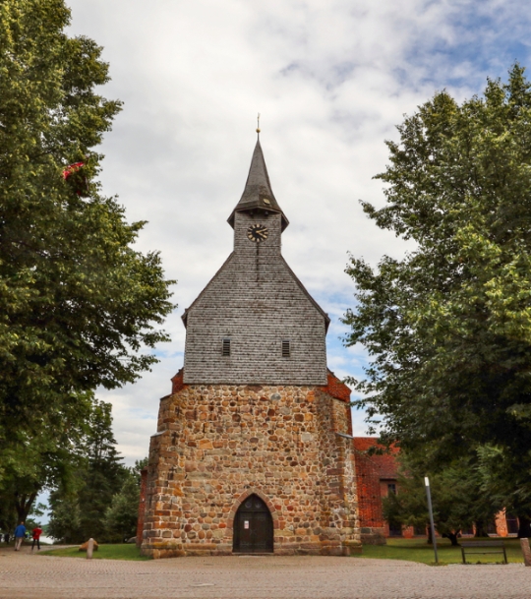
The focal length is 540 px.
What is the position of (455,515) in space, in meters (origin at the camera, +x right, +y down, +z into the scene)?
(9.99, 11.35, 28.28)

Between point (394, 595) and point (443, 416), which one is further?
point (443, 416)

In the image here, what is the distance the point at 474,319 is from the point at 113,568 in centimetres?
1242

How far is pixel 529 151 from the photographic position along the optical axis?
14.8m

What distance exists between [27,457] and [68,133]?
1993 cm

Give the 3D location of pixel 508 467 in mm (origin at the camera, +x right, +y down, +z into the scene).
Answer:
(6866, 4744, 15203)

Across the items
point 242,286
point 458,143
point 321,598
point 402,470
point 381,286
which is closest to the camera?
point 321,598

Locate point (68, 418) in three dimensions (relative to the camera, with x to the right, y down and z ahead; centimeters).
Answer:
(-543, 328, 1485)

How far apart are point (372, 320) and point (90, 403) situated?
16265 mm

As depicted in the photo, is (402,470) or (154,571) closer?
(154,571)

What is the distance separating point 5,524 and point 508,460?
145ft

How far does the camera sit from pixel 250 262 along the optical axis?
87.8 ft

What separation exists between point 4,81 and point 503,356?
13012 mm

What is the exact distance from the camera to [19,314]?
41.7 feet

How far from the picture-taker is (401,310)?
15.9m

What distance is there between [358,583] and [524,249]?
8.80m

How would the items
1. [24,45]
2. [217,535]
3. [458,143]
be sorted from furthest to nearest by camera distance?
[217,535], [458,143], [24,45]

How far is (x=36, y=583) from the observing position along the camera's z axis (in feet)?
36.8

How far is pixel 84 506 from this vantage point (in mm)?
51000

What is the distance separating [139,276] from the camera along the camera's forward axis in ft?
47.7

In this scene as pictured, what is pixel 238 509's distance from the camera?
22.5 meters

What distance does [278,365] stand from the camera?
965 inches

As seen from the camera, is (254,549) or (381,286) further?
(254,549)
